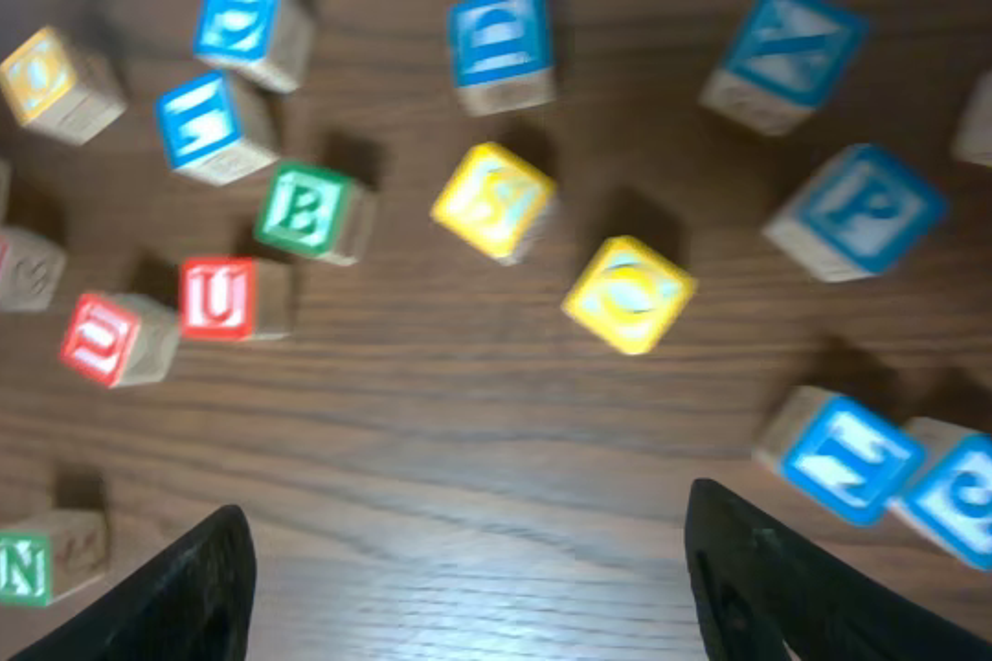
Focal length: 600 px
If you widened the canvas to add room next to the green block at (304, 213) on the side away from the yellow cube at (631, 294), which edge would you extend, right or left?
Left
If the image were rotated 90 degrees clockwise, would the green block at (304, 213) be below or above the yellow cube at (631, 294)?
Above
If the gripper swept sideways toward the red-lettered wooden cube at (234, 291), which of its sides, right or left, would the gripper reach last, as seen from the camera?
Left
